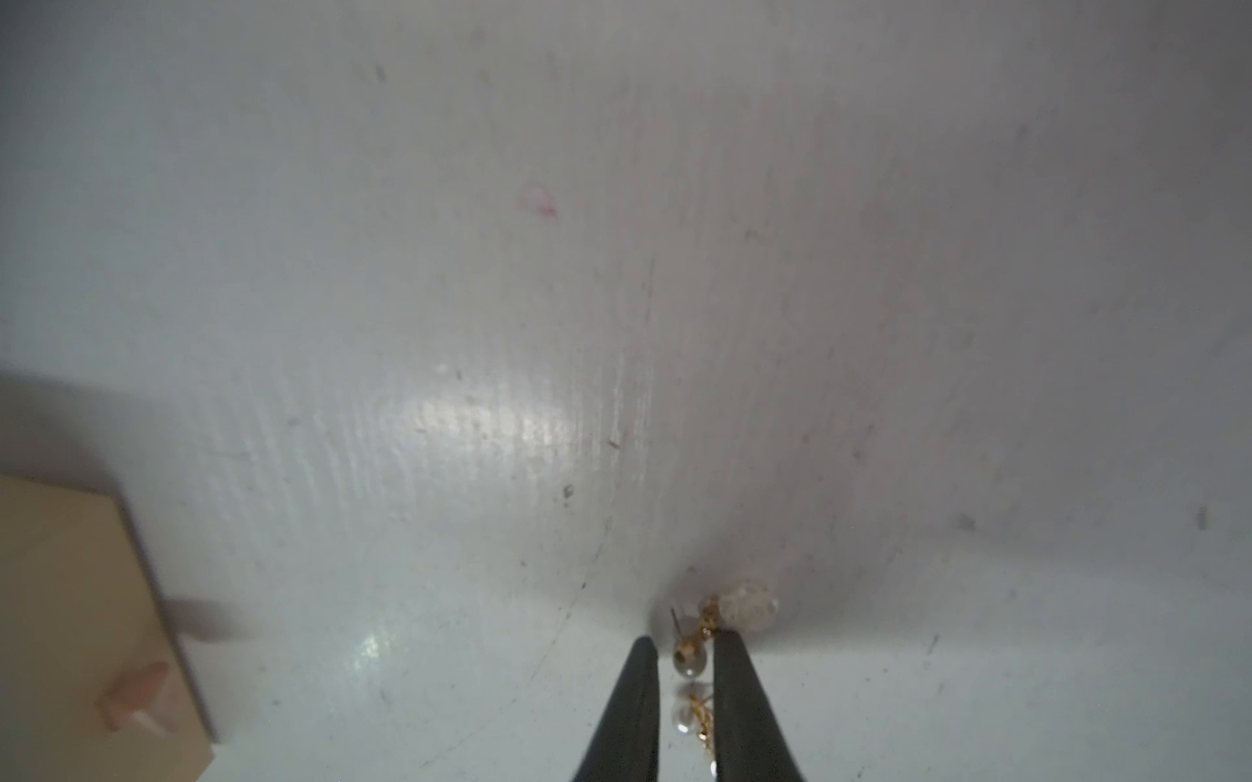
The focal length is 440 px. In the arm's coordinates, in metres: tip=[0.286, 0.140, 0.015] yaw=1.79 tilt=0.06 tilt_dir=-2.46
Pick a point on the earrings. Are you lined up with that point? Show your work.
Earrings: at (691, 660)
Where the gripper would land: (663, 655)
Gap right in the picture ≈ 0.006 m
Gap up in the picture ≈ -0.001 m
Picture right, in the arm's axes = (cos(yaw), sin(yaw)) = (cos(1.79), sin(1.79)) = (-0.217, 0.976)
Picture up, in the arm's axes = (-sin(yaw), cos(yaw)) = (-0.976, -0.217)
Move = gap right × picture right + gap up × picture up = 0.006 × (-0.217, 0.976) + (-0.001) × (-0.976, -0.217) = (0.000, 0.006) m
Goal = tip + move = (0.286, 0.140) + (0.000, 0.006) = (0.286, 0.146) m
Distance to move = √(0.000² + 0.006²) = 0.006 m
Lined up (within 0.02 m)? 0.006 < 0.02, so yes
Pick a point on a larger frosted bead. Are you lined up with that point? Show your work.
Larger frosted bead: at (748, 606)
Where the gripper would land: (663, 655)
Gap right in the picture ≈ 0.018 m
Gap up in the picture ≈ 0.011 m
Picture right, in the arm's axes = (cos(yaw), sin(yaw)) = (cos(1.79), sin(1.79)) = (-0.217, 0.976)
Picture up, in the arm's axes = (-sin(yaw), cos(yaw)) = (-0.976, -0.217)
Move = gap right × picture right + gap up × picture up = 0.018 × (-0.217, 0.976) + 0.011 × (-0.976, -0.217) = (-0.015, 0.015) m
Goal = tip + move = (0.286, 0.140) + (-0.015, 0.015) = (0.271, 0.155) m
Distance to move = √((-0.015)² + 0.015²) = 0.021 m
Lined up (within 0.02 m)? 0.021 ≥ 0.02, so no
